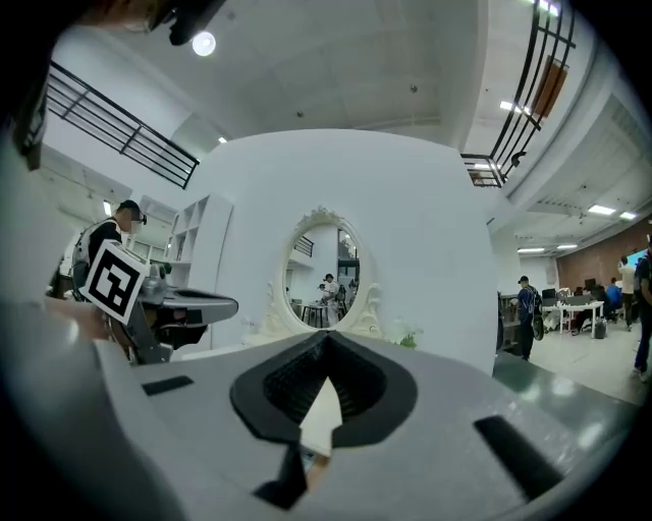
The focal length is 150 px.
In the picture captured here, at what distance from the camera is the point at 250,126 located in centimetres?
392.5

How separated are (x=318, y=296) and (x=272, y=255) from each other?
41.1 cm

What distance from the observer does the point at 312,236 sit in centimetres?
90.6

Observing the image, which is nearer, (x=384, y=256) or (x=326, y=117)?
(x=384, y=256)

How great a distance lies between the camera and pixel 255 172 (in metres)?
1.32

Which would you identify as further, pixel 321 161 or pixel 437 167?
pixel 321 161

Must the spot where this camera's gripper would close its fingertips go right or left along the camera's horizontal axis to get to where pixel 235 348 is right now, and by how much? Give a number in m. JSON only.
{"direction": "left", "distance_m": 0.533}

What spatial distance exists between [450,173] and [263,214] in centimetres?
129.4

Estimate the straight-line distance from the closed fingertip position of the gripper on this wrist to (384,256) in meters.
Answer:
0.66

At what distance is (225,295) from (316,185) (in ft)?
3.47

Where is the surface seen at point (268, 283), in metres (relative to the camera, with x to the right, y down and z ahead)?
(-0.374, 0.168, 0.896)

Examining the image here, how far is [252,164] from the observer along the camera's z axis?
1.39m

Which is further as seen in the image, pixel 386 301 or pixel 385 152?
pixel 385 152

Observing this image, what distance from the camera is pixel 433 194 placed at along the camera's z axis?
0.70 m

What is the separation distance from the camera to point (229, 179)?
148.6 cm

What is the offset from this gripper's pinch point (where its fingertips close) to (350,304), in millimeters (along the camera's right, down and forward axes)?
(112, 185, 619)

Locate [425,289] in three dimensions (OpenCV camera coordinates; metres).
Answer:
(0.431, 0.151, 0.616)

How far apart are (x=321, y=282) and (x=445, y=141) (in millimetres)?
5568

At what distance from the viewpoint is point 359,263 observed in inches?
29.75

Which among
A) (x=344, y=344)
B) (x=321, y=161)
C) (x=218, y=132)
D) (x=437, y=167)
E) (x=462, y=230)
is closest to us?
(x=344, y=344)

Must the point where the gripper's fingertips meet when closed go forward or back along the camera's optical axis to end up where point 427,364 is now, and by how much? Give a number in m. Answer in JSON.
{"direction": "back", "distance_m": 0.049}

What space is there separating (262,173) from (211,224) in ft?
2.14

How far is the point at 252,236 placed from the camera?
3.546 feet

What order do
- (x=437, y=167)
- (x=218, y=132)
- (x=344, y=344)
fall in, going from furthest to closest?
1. (x=218, y=132)
2. (x=437, y=167)
3. (x=344, y=344)

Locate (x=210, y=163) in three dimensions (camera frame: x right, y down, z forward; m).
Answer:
(-2.015, -1.574, 1.972)

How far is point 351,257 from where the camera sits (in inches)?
31.01

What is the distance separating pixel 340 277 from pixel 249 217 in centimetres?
91.4
